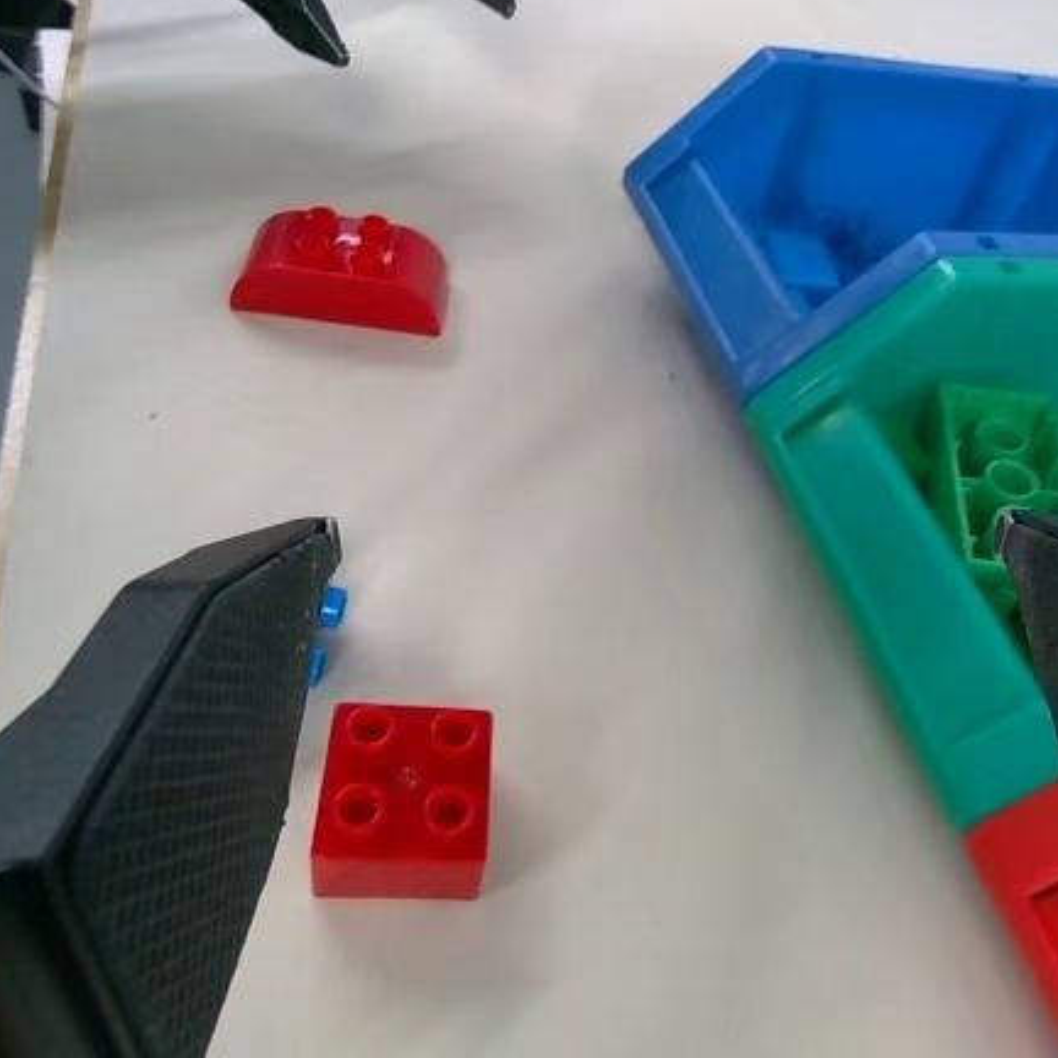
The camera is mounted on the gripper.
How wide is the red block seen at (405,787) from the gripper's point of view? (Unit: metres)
About 0.031 m
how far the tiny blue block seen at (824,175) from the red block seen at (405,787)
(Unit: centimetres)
About 25.3 cm
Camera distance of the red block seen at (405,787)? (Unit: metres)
About 0.181 m
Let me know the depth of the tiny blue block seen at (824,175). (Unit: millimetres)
About 341 mm
